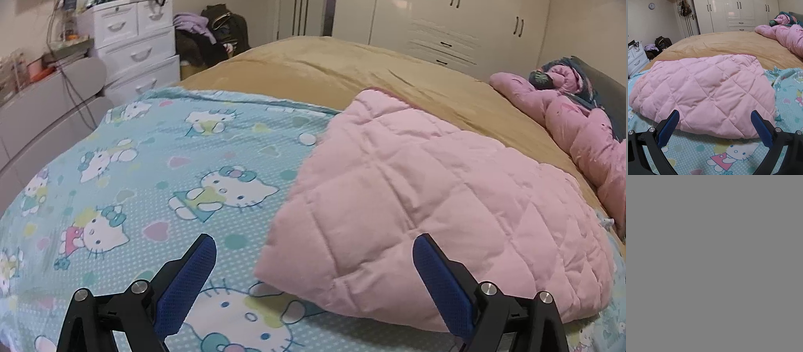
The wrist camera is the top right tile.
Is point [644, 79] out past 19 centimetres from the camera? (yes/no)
yes
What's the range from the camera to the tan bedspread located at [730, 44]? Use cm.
70.6 centimetres
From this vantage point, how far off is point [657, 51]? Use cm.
137.8 centimetres
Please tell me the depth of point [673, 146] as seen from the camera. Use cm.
17.9 centimetres
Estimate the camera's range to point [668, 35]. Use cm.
212.0 centimetres
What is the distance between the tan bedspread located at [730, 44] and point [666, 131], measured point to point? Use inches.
31.0 inches
